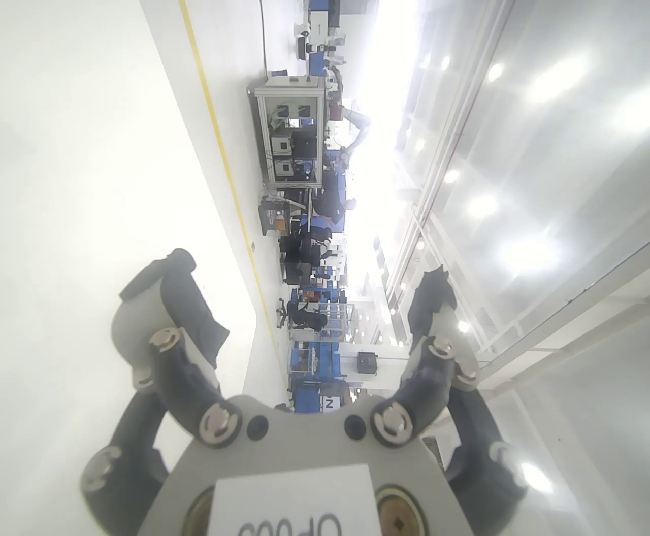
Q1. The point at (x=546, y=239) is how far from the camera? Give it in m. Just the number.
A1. 3.37

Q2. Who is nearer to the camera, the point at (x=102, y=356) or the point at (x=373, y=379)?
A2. point at (x=102, y=356)

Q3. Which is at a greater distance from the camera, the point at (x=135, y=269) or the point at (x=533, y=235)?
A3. point at (x=533, y=235)

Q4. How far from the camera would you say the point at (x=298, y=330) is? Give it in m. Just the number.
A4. 6.20

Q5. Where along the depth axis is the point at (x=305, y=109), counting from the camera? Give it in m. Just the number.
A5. 2.44

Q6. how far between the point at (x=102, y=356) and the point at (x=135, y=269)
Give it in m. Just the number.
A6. 0.12

